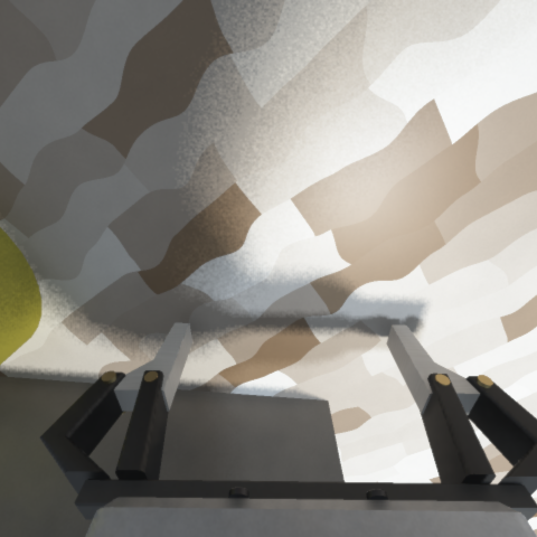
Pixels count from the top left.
Pointing the fingers straight at the bin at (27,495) calls for a shift of 4.1 inches to the left and 1.5 inches down.
To center on pixel (145,158), the arm must translate left.
The forward distance from the fingertips along the tool axis to pixel (301,21) is 0.4 inches.
For the fingertips to be even with pixel (145,158), the arm must advance 0.3 inches.
